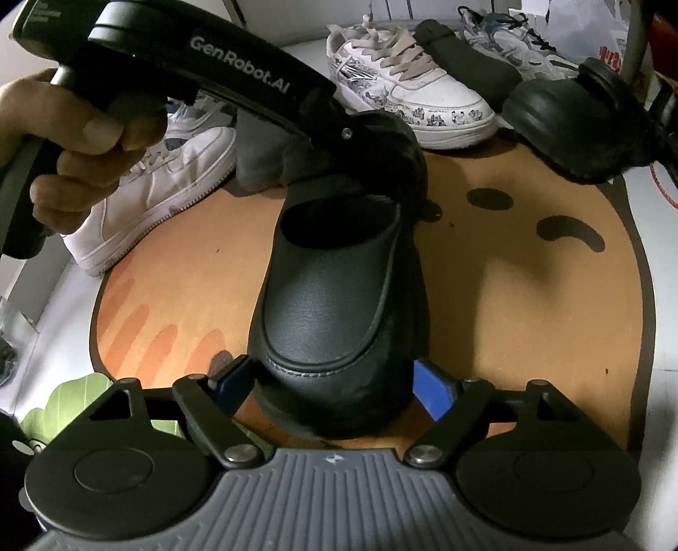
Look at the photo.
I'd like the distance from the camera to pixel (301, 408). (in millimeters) Roughly 122 mm
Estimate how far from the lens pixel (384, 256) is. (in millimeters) Roughly 147 mm
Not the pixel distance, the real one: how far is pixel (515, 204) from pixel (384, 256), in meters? Roughly 0.167 m
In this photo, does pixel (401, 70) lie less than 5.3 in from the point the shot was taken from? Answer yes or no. No
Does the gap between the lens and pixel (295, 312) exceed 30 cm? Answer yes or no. No
